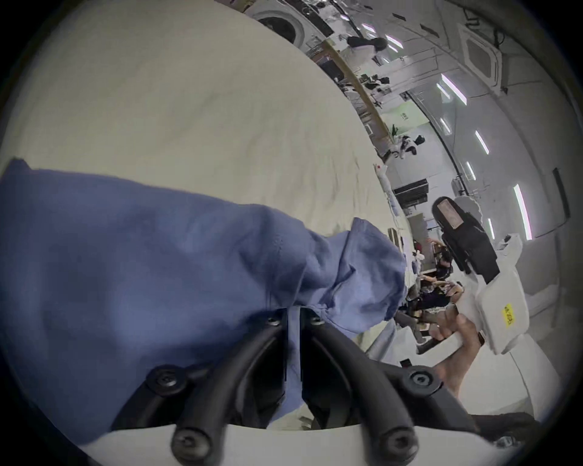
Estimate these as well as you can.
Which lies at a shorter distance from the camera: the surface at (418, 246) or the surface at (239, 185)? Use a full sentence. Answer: The nearer to the camera, of the surface at (418, 246) and the surface at (239, 185), is the surface at (239, 185).
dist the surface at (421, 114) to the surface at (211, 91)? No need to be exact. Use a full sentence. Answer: The surface at (421, 114) and the surface at (211, 91) are 579 cm apart.
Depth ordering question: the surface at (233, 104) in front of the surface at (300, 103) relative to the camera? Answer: Yep.
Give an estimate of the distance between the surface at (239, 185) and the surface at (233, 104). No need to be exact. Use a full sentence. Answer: Going straight from the surface at (239, 185) to the surface at (233, 104) covers 10 cm.
